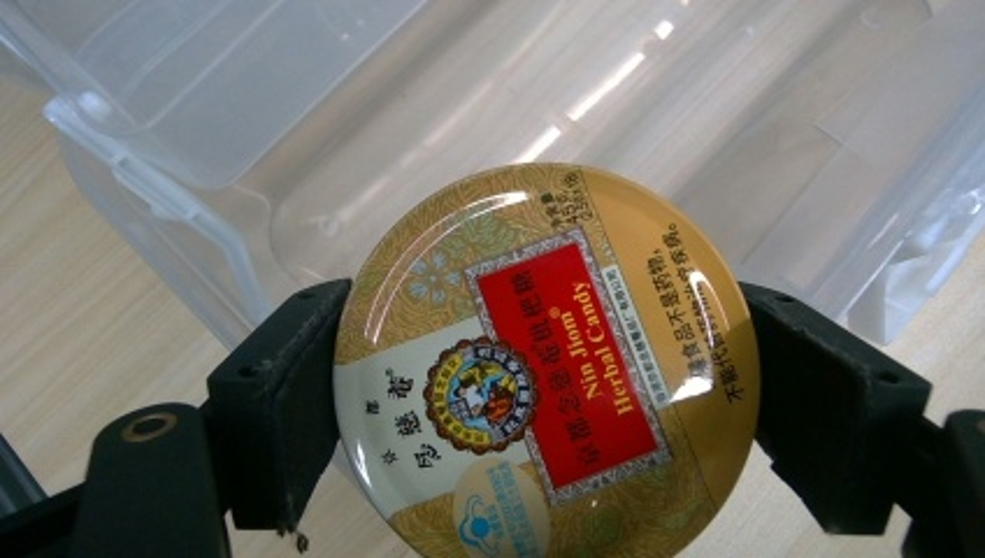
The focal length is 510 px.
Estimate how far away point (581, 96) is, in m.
0.24
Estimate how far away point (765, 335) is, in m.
0.09
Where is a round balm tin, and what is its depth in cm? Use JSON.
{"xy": [549, 361], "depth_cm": 7.8}
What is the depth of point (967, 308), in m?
0.21
